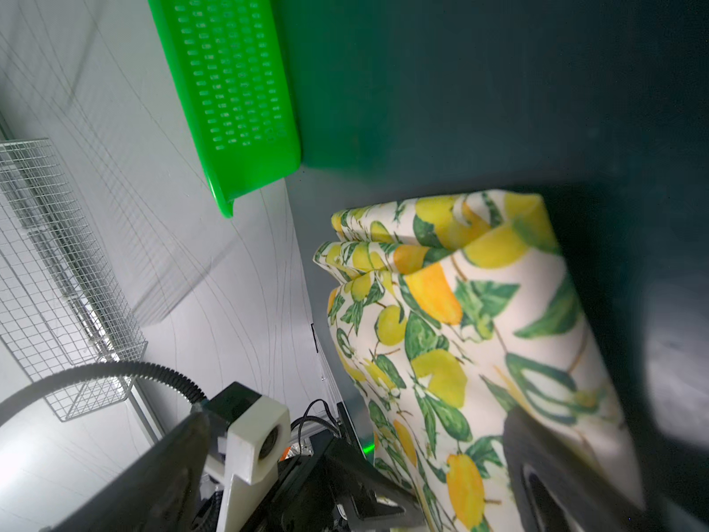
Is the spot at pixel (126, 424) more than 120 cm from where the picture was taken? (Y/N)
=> N
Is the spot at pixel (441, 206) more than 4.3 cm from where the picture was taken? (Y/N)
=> Y
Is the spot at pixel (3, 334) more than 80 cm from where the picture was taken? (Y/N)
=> N
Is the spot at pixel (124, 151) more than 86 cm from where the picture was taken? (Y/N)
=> N
